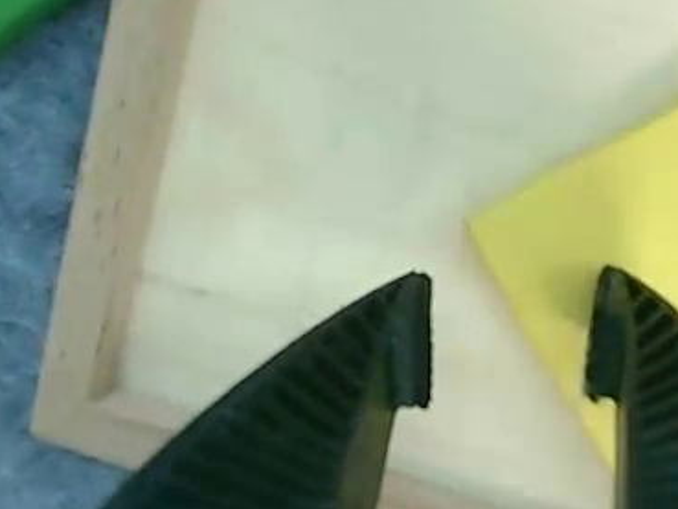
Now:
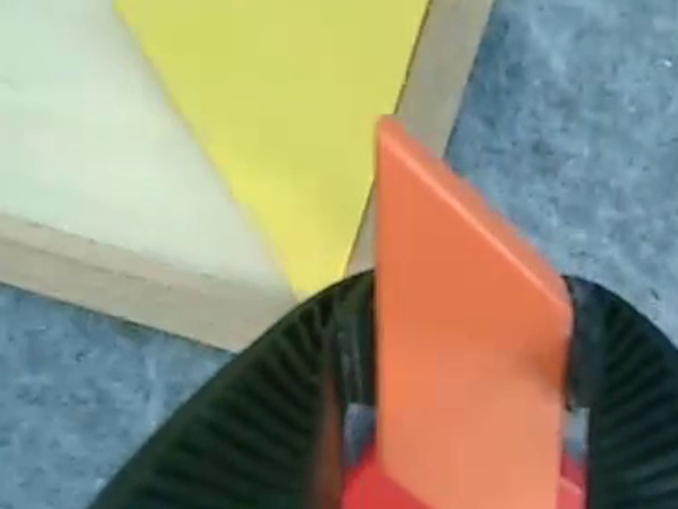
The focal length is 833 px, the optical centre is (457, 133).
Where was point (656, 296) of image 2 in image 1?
out of view
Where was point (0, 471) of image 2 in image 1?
out of view
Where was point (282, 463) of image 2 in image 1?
on the gripper
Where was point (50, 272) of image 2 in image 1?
hidden
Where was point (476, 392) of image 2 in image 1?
out of view
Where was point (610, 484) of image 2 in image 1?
on the gripper
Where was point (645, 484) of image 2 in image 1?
on the gripper
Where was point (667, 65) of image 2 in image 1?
out of view
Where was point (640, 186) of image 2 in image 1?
out of view
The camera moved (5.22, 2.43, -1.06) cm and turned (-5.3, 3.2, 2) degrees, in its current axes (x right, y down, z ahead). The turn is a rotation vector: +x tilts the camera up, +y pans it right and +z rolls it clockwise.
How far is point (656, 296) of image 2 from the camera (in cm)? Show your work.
Same point in image 1: out of view, so can't triangulate
Depth ≈ 17.0 cm
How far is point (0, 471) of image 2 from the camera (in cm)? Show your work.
Same point in image 1: out of view, so can't triangulate
Depth ≈ 18.8 cm
